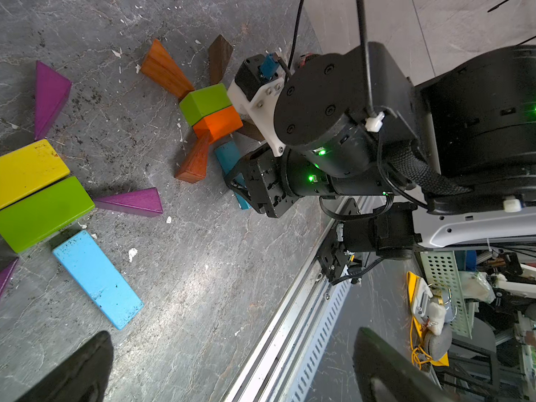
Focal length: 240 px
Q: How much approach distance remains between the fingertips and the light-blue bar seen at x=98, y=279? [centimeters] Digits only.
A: 10.0
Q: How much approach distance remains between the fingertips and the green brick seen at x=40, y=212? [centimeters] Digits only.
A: 9.8
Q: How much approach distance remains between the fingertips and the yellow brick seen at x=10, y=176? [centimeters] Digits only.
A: 10.3
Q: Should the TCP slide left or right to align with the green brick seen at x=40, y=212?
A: left
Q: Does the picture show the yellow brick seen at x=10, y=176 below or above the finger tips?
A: above
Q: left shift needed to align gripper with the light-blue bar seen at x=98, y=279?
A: yep
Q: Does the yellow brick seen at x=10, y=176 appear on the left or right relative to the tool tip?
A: left
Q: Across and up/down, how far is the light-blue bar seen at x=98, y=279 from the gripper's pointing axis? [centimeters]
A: left 11.6; down 5.8
